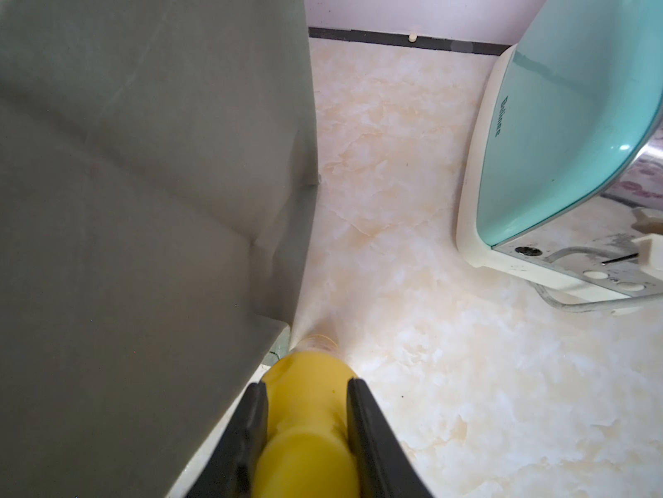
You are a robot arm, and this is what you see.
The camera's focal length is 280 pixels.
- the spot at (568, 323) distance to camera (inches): 12.6
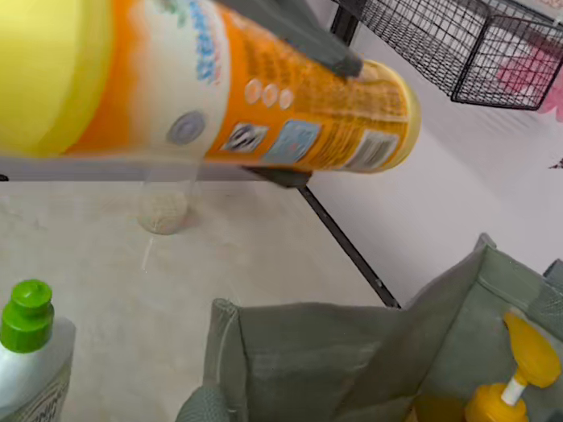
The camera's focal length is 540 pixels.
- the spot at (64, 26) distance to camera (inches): 4.4
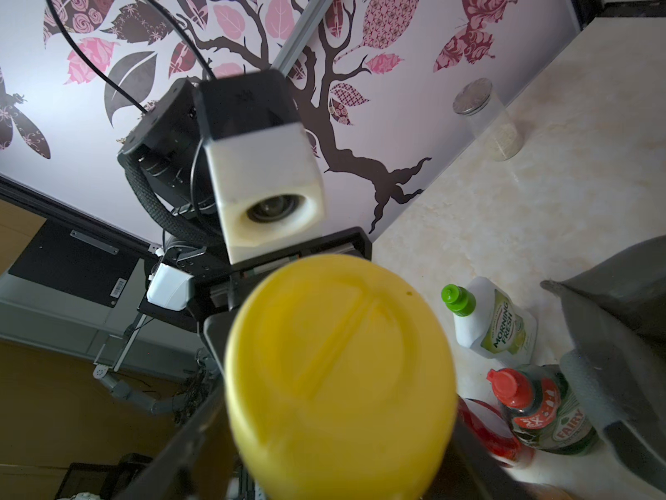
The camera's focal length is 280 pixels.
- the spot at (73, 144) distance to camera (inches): 21.4
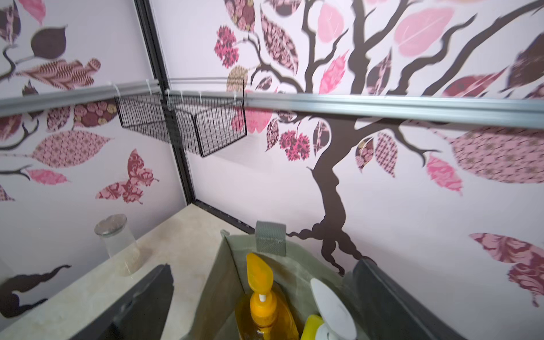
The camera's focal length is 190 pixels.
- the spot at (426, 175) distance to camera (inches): 14.4
